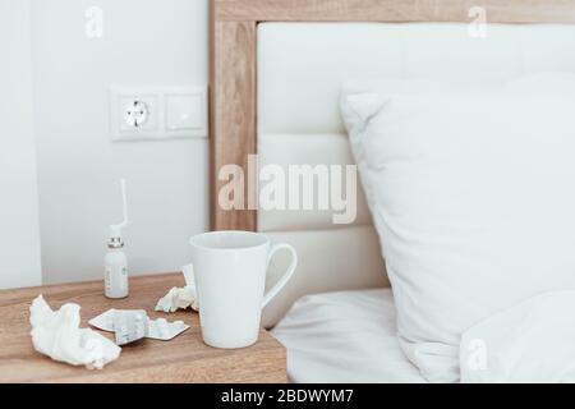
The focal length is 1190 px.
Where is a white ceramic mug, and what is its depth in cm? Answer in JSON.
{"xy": [234, 284], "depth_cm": 133.6}
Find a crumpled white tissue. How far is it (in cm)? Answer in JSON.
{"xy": [68, 336], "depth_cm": 129.0}
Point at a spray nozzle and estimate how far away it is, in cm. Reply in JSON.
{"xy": [123, 224], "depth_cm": 149.9}
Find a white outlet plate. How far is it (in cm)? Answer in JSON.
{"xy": [160, 113], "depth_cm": 163.3}
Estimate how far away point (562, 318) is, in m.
1.403
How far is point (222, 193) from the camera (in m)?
1.641
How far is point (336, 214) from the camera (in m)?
1.662
